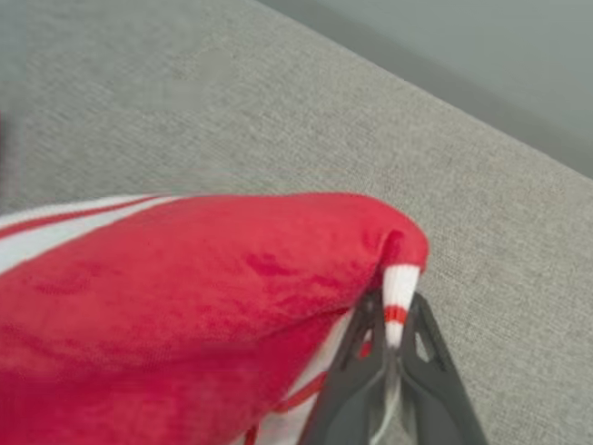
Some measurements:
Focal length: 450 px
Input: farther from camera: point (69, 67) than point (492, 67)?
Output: No
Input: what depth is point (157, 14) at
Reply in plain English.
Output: It's roughly 22.8 cm from the lens.
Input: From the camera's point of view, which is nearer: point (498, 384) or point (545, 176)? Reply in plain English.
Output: Point (498, 384) is nearer the lens.
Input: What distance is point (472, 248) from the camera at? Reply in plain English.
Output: Roughly 17.6 cm.
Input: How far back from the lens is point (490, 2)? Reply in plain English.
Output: Its depth is about 32.8 cm.
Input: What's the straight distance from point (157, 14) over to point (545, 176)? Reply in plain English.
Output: approx 19.7 cm
